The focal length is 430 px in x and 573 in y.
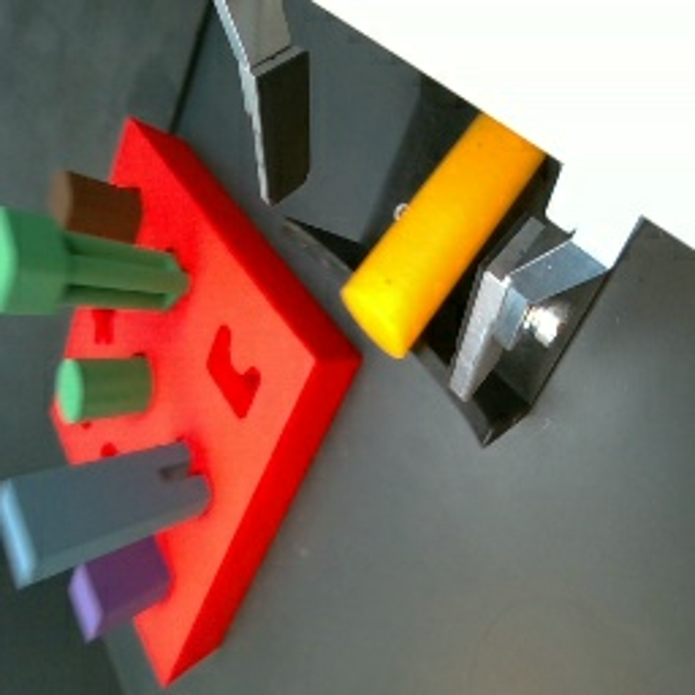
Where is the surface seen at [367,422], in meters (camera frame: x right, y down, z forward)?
(0.018, 0.033, 0.265)

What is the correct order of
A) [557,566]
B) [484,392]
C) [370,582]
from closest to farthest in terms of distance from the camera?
1. [484,392]
2. [557,566]
3. [370,582]

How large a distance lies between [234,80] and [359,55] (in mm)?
115

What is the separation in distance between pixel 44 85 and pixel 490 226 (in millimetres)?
361

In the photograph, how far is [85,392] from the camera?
0.885 ft

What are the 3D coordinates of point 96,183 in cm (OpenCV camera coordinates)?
(-16.6, -8.6, 28.9)

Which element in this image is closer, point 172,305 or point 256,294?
point 256,294

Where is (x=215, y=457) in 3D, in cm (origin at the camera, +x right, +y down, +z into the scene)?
(-7.8, 5.1, 27.0)

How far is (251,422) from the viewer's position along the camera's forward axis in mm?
251

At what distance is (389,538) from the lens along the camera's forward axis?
0.842 ft

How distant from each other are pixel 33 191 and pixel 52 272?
0.677 feet

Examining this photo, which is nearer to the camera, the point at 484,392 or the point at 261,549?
the point at 484,392

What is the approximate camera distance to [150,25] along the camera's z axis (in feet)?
1.097

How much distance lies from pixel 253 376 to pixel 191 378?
0.041 metres

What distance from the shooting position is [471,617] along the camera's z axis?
0.229m

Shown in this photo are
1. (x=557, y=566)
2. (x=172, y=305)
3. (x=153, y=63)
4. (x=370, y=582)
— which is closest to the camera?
(x=557, y=566)

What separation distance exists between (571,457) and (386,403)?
0.329ft

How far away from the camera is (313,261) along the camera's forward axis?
0.942ft

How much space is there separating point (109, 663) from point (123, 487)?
0.292 m

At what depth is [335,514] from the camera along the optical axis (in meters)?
0.279

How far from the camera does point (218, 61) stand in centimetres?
33.9

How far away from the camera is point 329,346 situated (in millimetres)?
248

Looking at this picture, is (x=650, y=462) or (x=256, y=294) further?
(x=256, y=294)
